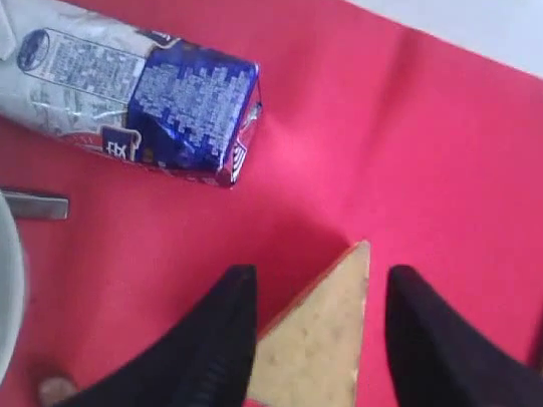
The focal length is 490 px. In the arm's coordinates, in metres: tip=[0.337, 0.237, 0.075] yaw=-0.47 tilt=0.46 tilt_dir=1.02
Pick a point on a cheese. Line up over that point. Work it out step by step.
Cheese: at (310, 354)
Where the gripper would land: (310, 263)
Error right in the image ≈ 0.000 m
Error up in the image ≈ -0.028 m
Image right, in the arm's axes = (cos(yaw), sin(yaw)) = (cos(-0.47), sin(-0.47)) = (0.892, -0.453)
Image up, in the arm's axes = (-sin(yaw), cos(yaw)) = (0.453, 0.892)
Move = error right × image right + error up × image up = 0.000 × (0.892, -0.453) + (-0.028) × (0.453, 0.892) = (-0.013, -0.025) m
Target = tip + move = (0.337, 0.237) + (-0.013, -0.025) = (0.324, 0.212) m
Distance to move = √((-0.013)² + (-0.025)²) = 0.028 m
Already lined up (within 0.02 m)? 0.028 ≥ 0.02, so no
